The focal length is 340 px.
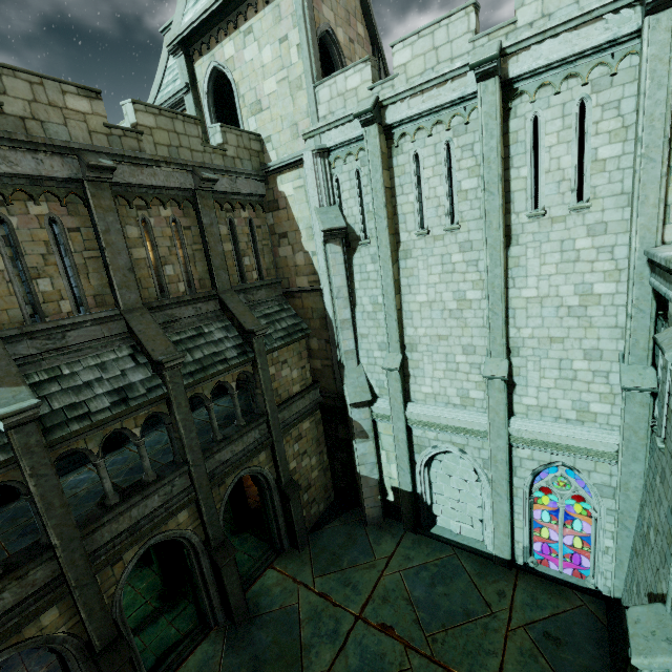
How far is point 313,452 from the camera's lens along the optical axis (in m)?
14.6

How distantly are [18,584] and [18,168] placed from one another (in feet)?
29.3

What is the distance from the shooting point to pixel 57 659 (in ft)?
32.9

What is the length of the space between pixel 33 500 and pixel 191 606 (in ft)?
26.9

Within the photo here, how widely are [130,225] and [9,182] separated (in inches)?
102

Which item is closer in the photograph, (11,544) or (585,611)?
(11,544)

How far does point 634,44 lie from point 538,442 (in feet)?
32.5

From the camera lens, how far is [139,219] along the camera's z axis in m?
9.90

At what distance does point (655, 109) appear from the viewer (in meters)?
7.07

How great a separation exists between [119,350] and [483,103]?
11.7 m

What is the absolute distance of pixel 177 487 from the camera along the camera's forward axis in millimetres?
9719

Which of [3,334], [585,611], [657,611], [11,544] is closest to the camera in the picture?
[657,611]

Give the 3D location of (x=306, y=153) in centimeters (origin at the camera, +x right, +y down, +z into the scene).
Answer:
(-107, -653, 1204)

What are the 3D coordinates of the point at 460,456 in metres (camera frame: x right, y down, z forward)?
(4.58, 4.42, 12.36)

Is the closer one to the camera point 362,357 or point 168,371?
point 168,371

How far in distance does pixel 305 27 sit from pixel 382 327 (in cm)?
1034

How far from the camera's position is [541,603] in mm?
10398

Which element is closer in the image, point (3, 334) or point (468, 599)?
point (3, 334)

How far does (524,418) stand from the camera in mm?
10305

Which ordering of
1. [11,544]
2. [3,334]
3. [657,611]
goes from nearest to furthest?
[657,611], [3,334], [11,544]

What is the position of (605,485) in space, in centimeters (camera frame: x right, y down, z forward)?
(758, 421, 945)

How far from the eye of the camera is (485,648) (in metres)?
9.47

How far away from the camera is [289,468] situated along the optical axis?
13.4 m
